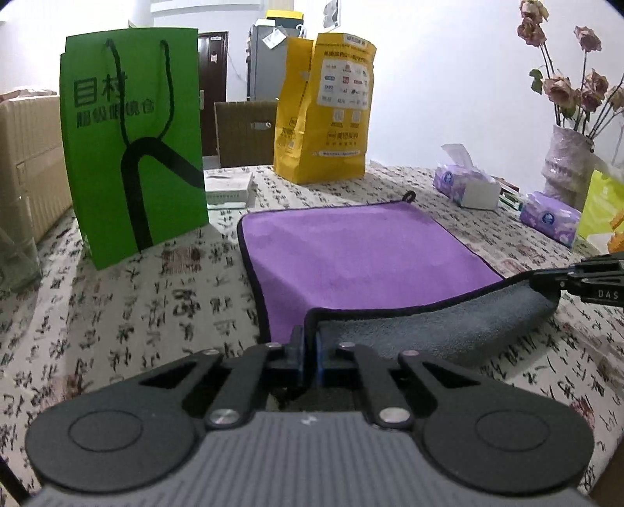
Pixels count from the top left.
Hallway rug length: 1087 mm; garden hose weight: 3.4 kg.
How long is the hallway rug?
The hallway rug is 1087 mm long.
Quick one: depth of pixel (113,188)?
Estimated at 0.263 m.
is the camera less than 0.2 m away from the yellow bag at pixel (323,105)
No.
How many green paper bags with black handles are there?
Just one.
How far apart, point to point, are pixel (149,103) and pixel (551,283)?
Around 0.480 m, point to point.
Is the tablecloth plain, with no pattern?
No, it's covered in printed characters.
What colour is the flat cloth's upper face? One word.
Purple
